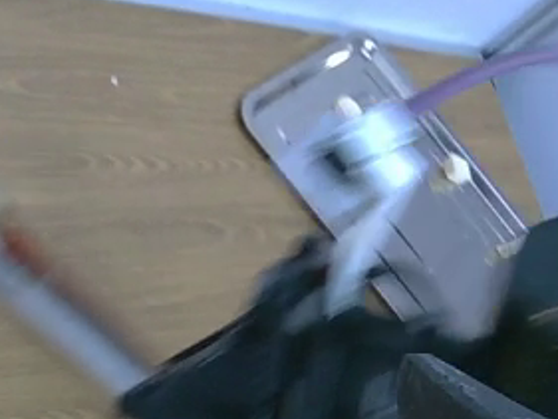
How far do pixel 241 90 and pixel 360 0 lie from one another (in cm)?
22.7

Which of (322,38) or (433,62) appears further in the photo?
(433,62)

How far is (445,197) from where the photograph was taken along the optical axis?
0.896m

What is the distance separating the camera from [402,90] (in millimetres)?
935

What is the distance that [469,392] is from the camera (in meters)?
0.122

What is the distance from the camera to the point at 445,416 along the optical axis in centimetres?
12.5

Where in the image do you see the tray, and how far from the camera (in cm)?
(449,229), 87.5 cm

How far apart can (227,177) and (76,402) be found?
0.270m

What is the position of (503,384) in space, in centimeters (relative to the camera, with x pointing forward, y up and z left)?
(28.5, -6.3, -8.0)

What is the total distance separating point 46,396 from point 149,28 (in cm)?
38.9

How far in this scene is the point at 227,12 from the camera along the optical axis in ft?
2.765

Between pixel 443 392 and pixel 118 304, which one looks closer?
pixel 443 392

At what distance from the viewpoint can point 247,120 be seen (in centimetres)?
77.4

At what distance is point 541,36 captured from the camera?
3.537ft

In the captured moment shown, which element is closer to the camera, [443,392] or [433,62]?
[443,392]

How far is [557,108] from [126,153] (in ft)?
2.034

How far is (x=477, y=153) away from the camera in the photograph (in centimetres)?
97.7

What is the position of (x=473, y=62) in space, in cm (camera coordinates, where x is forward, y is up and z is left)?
(108.4, 19.1, -25.3)
